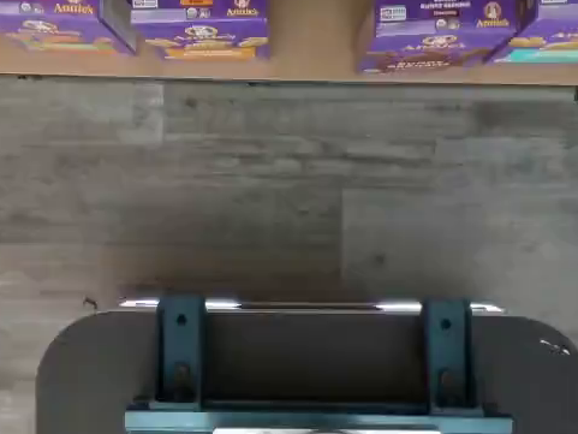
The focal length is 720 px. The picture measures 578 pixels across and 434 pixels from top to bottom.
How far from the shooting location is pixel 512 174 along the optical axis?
989mm

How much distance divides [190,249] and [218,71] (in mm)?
247

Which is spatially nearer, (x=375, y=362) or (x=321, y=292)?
(x=375, y=362)

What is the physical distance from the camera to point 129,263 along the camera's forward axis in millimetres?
994

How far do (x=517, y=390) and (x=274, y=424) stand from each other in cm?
22.6

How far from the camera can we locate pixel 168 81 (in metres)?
0.986

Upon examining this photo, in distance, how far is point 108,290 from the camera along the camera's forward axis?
99.5 cm

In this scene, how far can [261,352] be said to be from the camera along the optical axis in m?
0.664

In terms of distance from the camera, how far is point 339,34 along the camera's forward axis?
908mm

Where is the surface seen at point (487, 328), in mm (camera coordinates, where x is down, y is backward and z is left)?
(100, -662, -178)

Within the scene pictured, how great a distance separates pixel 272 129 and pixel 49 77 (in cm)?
31.4

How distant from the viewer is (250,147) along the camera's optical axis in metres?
0.991

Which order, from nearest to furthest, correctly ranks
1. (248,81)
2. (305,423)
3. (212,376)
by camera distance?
(305,423) → (212,376) → (248,81)

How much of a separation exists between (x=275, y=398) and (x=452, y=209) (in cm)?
43.8

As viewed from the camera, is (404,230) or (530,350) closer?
(530,350)

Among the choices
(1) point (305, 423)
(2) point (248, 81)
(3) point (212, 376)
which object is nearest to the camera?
(1) point (305, 423)

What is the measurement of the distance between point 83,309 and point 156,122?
27.8 cm

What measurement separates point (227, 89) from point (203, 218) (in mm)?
180

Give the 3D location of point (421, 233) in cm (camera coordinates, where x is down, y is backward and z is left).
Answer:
(2.3, -99.3, -17.9)

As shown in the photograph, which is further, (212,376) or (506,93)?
(506,93)

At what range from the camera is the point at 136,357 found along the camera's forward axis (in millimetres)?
663

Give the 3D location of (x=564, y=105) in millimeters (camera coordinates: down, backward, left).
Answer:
(-149, -985, -366)

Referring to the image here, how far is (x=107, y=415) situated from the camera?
2.177 ft
